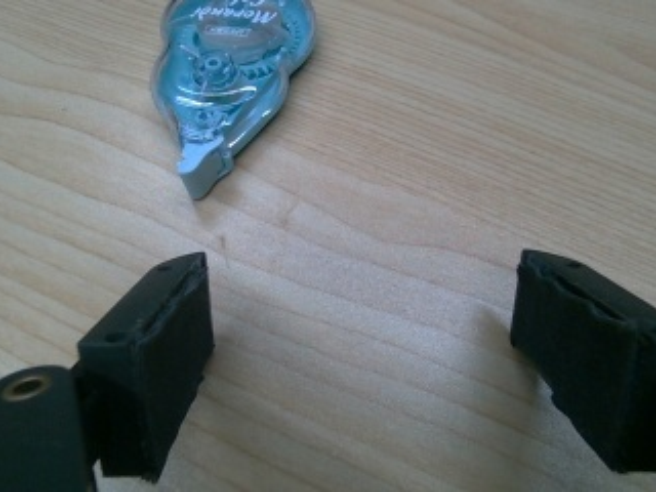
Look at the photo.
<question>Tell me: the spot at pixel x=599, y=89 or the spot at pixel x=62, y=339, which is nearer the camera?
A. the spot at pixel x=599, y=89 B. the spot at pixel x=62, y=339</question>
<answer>B.</answer>
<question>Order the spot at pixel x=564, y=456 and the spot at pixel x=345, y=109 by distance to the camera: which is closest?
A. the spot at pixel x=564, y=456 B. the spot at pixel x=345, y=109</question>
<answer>A.</answer>
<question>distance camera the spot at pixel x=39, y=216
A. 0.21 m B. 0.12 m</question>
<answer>B.</answer>
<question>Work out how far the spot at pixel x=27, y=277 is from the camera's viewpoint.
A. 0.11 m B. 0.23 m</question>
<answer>A.</answer>
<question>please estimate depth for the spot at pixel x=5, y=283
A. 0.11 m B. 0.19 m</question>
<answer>A.</answer>
